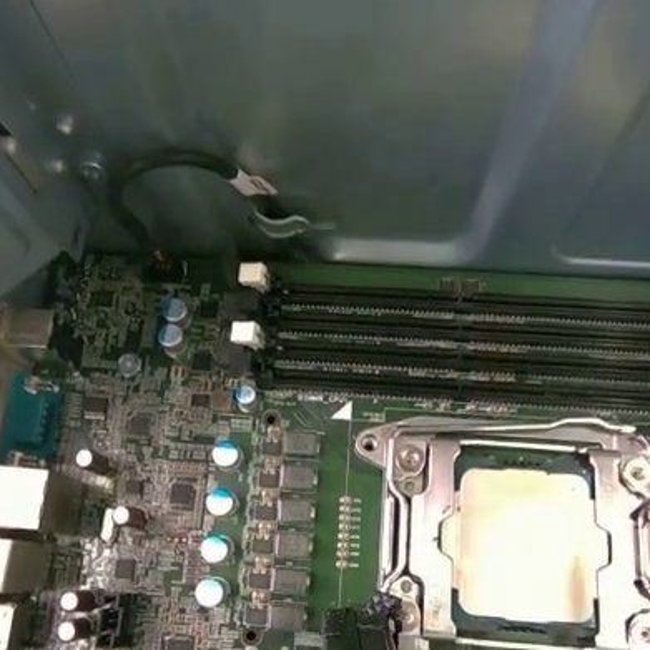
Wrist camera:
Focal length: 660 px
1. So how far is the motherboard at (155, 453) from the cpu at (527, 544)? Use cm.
My estimate is 12.0 centimeters.
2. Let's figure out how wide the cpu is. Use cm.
Approximately 5.0 centimeters.
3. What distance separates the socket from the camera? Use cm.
It's about 20.5 centimeters away.
